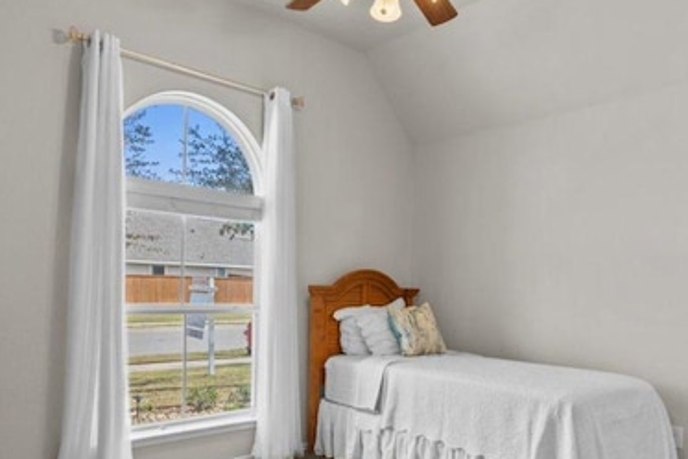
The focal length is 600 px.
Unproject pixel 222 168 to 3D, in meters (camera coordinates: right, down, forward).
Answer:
(-0.79, -0.39, 3.86)

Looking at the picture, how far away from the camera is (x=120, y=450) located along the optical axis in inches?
115

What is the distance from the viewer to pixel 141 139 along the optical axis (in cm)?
349

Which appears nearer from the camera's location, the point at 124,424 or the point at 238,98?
the point at 124,424

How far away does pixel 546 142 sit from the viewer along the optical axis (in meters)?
4.24

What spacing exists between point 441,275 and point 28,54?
3.22 m

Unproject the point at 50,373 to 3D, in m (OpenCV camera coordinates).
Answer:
(-1.49, 0.73, 2.90)

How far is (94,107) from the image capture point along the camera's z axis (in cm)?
303

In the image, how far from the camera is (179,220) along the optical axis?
3.63 m

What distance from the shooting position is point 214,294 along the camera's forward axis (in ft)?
12.4

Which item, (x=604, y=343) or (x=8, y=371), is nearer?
(x=8, y=371)

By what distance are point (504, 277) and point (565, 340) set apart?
0.62 meters

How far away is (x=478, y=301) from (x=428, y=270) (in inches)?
20.3

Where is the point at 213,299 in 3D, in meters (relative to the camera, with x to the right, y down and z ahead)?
(-0.84, 0.45, 3.77)

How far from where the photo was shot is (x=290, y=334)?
149 inches

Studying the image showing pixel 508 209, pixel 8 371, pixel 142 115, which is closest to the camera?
pixel 8 371

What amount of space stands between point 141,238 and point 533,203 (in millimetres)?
2643

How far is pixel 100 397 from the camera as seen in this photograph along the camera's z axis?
292 centimetres

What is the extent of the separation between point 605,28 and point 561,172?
93 cm

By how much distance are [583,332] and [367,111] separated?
2.24 meters

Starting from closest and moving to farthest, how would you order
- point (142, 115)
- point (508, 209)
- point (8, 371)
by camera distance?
point (8, 371) < point (142, 115) < point (508, 209)

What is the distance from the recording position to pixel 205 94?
368 centimetres
